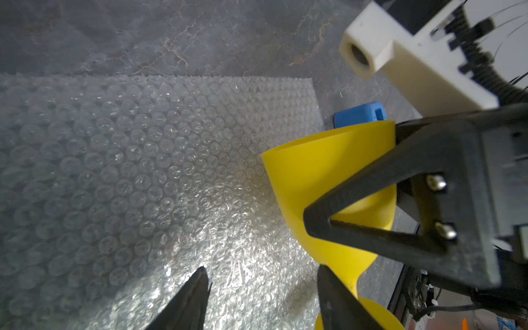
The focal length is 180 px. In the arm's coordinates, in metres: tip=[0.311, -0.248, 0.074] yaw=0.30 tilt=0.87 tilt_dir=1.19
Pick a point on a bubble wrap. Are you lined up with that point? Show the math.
Bubble wrap: at (136, 194)
Spot straight below the gripper: (213, 245)
Gap right in the picture: about -0.055 m
Gap up in the picture: about 0.037 m
Picture right, in the arm's axes = (cos(yaw), sin(yaw)) = (cos(0.30), sin(0.30)) = (0.955, 0.296)
Picture up, in the arm's axes = (-sin(yaw), cos(yaw)) = (-0.296, 0.955)
Move = gap right * picture right + gap up * picture up = -0.055 * (0.955, 0.296) + 0.037 * (-0.296, 0.955) = (-0.063, 0.019) m
New position = tip + move = (0.311, -0.248) + (-0.063, 0.019) = (0.248, -0.229) m
Length of the move = sqrt((-0.063)^2 + 0.019^2) = 0.066 m
Lined up (within 0.02 m)? 0.066 >= 0.02, so no
